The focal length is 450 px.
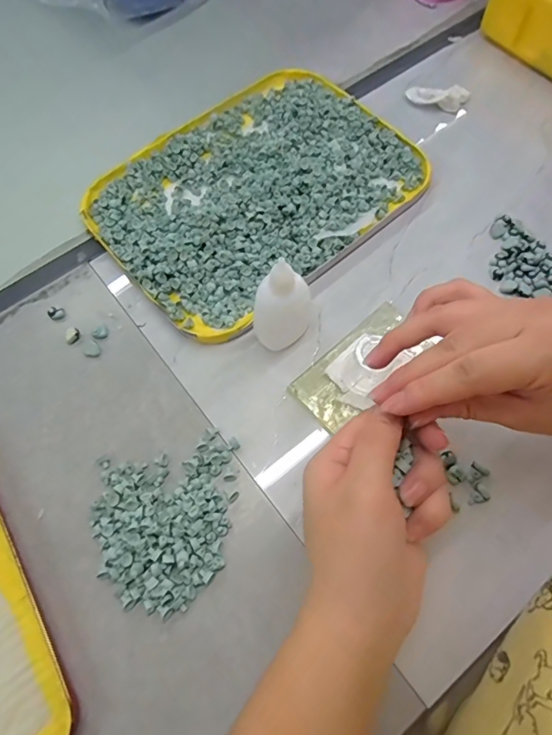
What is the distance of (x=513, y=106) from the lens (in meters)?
0.45

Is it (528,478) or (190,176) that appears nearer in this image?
(528,478)

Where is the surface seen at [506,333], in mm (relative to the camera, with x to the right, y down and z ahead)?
(107, -16, 208)

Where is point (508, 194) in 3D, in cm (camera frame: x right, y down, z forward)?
(20.7, -15.4, 40.0)

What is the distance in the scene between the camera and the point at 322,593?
20.2cm

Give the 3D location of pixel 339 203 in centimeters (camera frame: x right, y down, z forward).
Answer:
(5.4, -14.0, 38.3)

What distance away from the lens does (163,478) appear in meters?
0.31

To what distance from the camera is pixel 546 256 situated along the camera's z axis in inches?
14.50

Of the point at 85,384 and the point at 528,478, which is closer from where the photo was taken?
the point at 528,478

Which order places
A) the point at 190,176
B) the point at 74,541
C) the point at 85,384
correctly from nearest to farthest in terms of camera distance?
1. the point at 74,541
2. the point at 85,384
3. the point at 190,176

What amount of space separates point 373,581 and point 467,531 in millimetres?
121

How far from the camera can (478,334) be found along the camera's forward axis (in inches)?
8.50

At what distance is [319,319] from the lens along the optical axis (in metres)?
0.36

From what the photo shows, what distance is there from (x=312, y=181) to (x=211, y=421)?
0.22 meters

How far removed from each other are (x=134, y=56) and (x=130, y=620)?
26.67 inches

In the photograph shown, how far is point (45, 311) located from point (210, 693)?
11.64 inches

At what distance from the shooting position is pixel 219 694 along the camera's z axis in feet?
0.85

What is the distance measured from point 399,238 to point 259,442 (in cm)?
21.3

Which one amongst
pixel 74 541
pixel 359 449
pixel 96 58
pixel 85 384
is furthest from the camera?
pixel 96 58

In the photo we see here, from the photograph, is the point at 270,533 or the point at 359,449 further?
the point at 270,533

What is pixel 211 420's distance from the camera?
1.073ft

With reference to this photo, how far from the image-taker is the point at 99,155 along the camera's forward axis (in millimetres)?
684

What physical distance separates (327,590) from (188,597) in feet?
0.38
